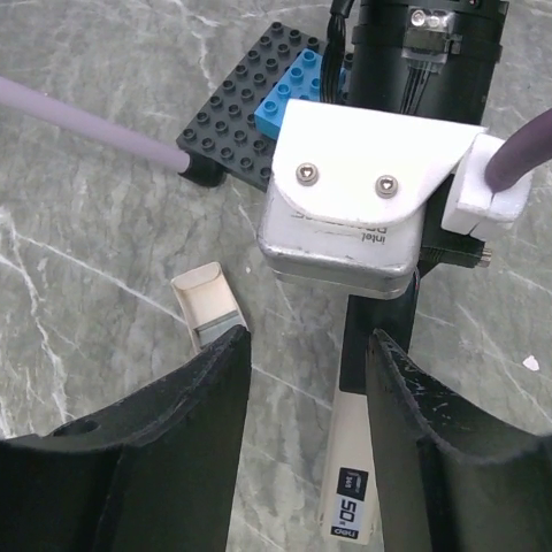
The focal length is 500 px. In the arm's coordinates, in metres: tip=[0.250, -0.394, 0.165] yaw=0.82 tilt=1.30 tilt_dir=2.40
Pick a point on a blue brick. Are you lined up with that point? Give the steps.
Blue brick: pixel (298, 86)
Going straight down, the gripper lands at: (330, 413)
Error right in the picture ≈ -0.021 m
Error up in the picture ≈ 0.206 m
Picture right, in the arm's axes = (cos(yaw), sin(yaw)) = (cos(0.82), sin(0.82)) = (0.682, 0.731)
Picture up, in the arm's axes = (-sin(yaw), cos(yaw)) = (-0.731, 0.682)
Move = error right * picture right + error up * picture up = -0.021 * (0.682, 0.731) + 0.206 * (-0.731, 0.682) = (-0.165, 0.125) m
Goal = tip + move = (0.250, -0.394) + (-0.165, 0.125) = (0.085, -0.269) m
Length of the move = sqrt((-0.165)^2 + 0.125^2) = 0.207 m
Lined up (within 0.02 m)? 0.207 >= 0.02, so no
